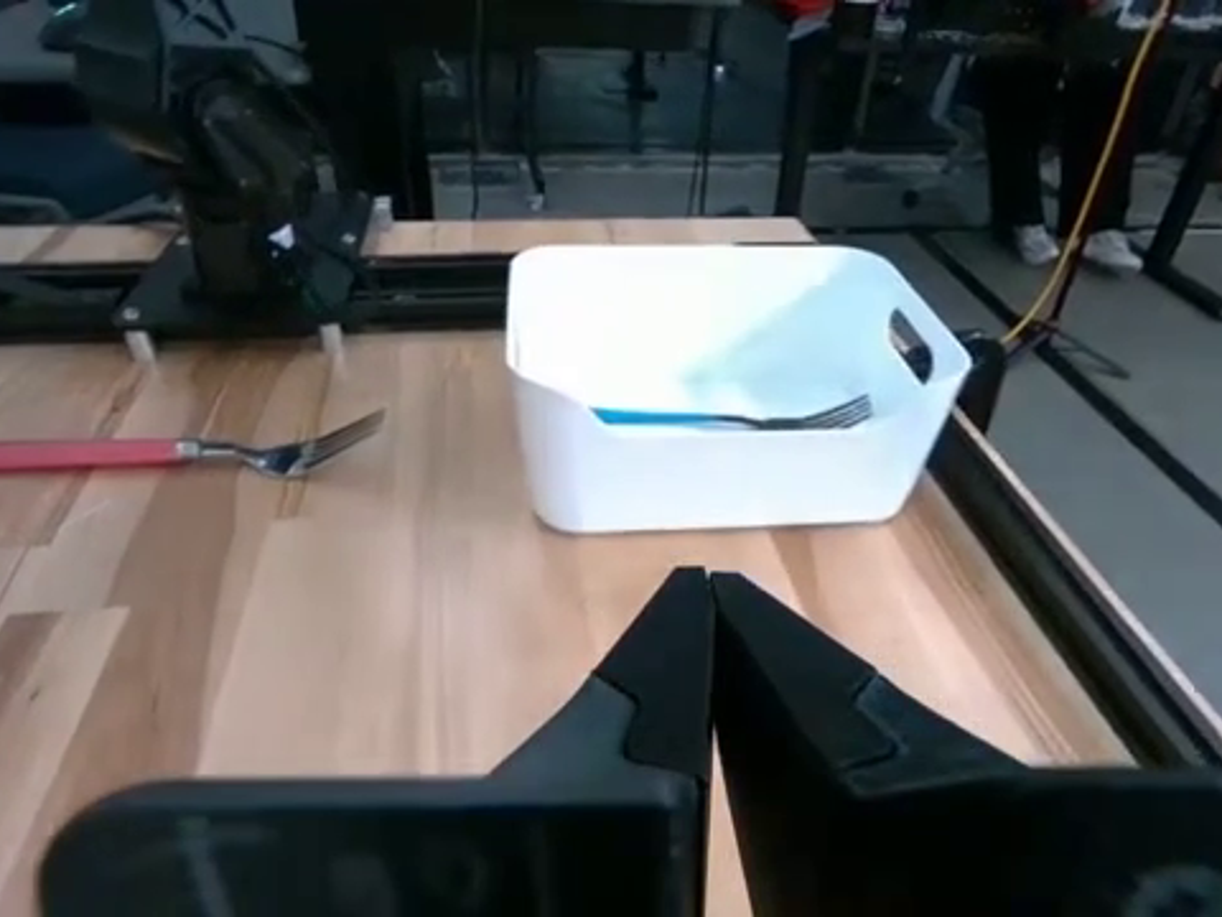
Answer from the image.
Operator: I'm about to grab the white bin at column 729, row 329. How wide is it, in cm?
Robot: The white bin at column 729, row 329: about 18.5 cm.
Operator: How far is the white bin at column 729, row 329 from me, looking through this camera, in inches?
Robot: Somewhere near 17.9 in.
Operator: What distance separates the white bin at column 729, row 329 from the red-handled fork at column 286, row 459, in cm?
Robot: They're about 23.9 cm apart.
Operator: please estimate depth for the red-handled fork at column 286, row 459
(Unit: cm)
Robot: Roughly 39.7 cm from the viewpoint.
